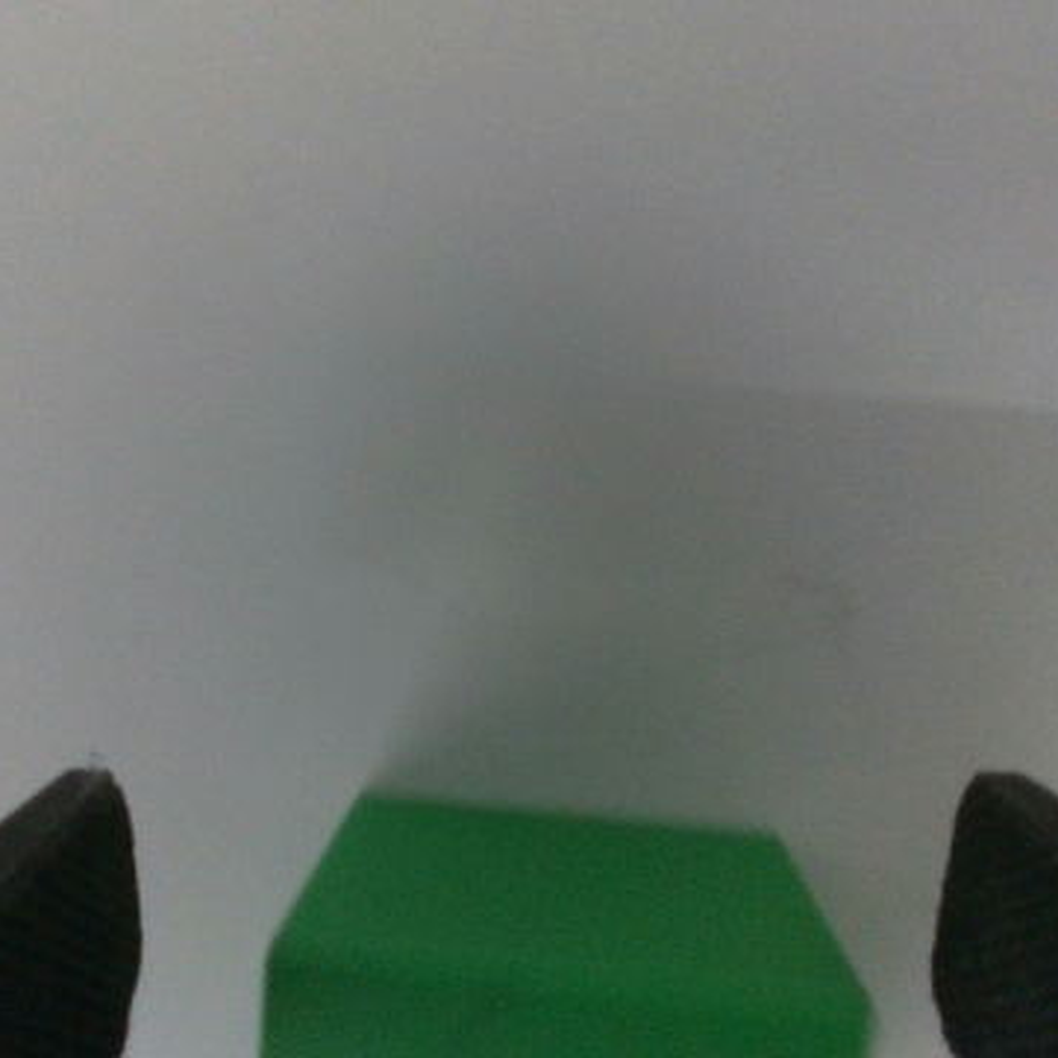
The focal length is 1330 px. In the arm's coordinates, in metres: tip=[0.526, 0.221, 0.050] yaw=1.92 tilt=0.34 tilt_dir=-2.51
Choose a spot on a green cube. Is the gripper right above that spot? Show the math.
Green cube: at (498, 936)
Spot straight below the gripper: (548, 792)
Offset right in the picture ≈ -0.004 m
Offset up in the picture ≈ -0.008 m
Picture right, in the arm's axes = (cos(yaw), sin(yaw)) = (cos(1.92), sin(1.92)) = (-0.342, 0.940)
Picture up, in the arm's axes = (-sin(yaw), cos(yaw)) = (-0.940, -0.342)
Move = offset right × picture right + offset up × picture up = -0.004 × (-0.342, 0.940) + (-0.008) × (-0.940, -0.342) = (0.009, -0.001) m
Target = tip + move = (0.526, 0.221) + (0.009, -0.001) = (0.535, 0.220) m
Distance to move = √(0.009² + (-0.001)²) = 0.009 m
Lined up (within 0.02 m)? 0.009 < 0.02, so yes
